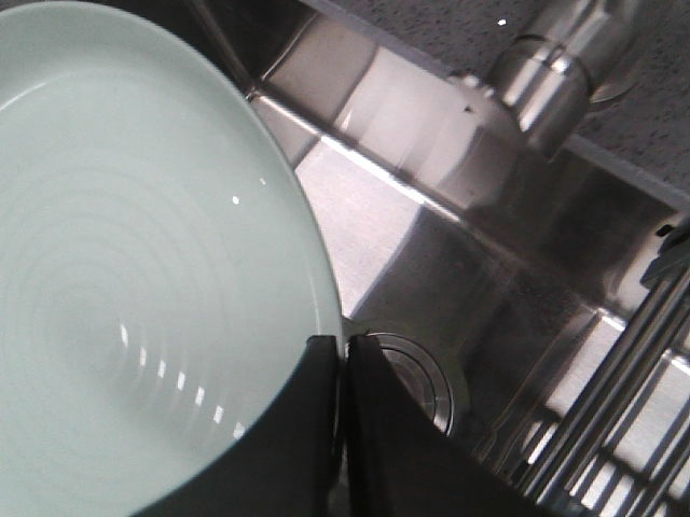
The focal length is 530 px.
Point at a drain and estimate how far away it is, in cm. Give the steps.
Pixel: (413, 363)
Edges: (393, 334), (452, 422)
Size in the image = √((452 − 393)² + (422 − 334)²) = 106 px
Physical size ≈ 8.0 cm
Depth = focal length × physical size / size in the image = 530 × 8.0 / 106 = 40.0 cm
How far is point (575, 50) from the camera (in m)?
0.197
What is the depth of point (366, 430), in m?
0.080
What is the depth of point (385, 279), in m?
0.445
